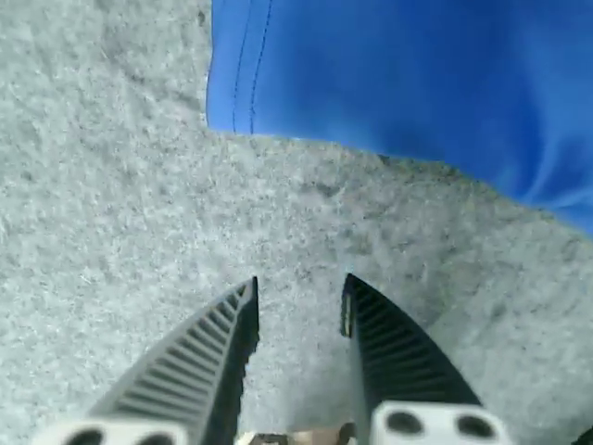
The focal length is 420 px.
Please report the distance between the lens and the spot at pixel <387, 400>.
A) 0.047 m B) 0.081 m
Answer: B) 0.081 m
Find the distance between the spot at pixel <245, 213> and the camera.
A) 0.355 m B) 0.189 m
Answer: B) 0.189 m
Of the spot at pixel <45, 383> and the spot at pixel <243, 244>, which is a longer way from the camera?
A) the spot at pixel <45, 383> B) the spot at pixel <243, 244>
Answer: A) the spot at pixel <45, 383>
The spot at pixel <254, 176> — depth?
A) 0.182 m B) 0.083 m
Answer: A) 0.182 m
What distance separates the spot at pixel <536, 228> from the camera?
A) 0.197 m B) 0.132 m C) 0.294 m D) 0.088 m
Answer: A) 0.197 m
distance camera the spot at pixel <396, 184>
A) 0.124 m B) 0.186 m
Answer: B) 0.186 m
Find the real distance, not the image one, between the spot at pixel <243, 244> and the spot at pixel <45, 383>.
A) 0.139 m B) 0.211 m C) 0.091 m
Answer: A) 0.139 m
